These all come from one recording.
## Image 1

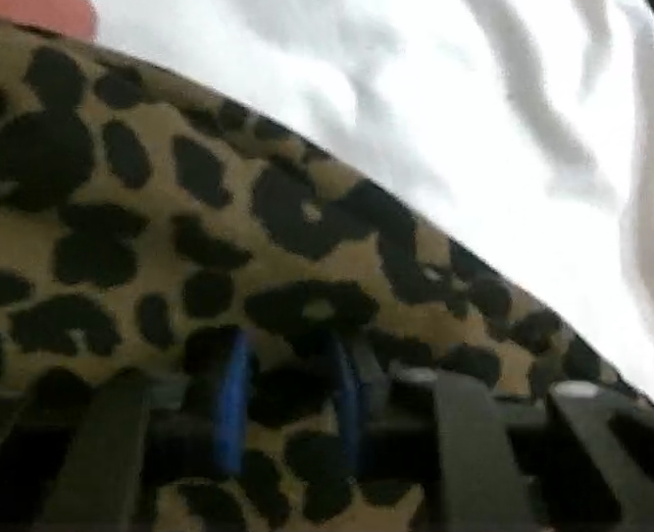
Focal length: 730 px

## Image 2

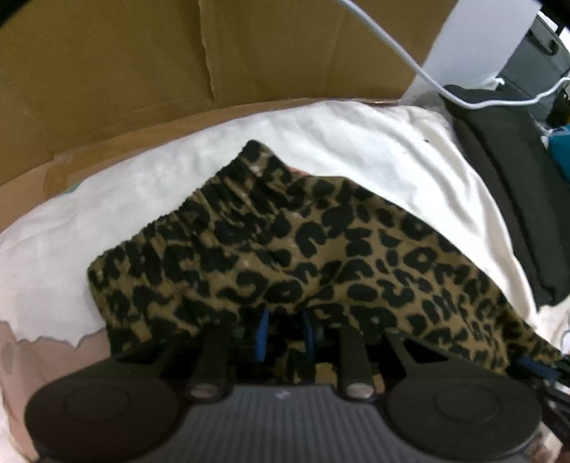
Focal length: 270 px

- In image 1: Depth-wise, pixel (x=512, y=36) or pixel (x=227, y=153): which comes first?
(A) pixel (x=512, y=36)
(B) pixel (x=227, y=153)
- (B)
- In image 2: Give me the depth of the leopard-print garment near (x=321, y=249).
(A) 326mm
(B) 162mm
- (B)
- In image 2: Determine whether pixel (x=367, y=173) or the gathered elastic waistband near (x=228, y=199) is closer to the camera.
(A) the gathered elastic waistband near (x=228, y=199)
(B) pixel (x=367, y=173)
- (A)
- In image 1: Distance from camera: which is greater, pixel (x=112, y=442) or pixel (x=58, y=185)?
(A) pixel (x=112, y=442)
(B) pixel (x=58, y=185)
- (B)
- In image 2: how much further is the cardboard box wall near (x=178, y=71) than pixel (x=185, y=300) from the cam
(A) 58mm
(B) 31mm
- (A)
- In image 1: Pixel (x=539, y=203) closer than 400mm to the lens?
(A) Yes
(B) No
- (A)
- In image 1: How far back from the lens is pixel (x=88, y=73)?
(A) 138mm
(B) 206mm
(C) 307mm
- (A)
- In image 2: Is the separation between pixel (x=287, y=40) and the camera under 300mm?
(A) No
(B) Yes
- (B)
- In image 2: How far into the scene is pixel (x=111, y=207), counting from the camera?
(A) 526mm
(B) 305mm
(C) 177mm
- (C)
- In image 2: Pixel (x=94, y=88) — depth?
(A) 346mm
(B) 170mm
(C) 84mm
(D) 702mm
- (B)
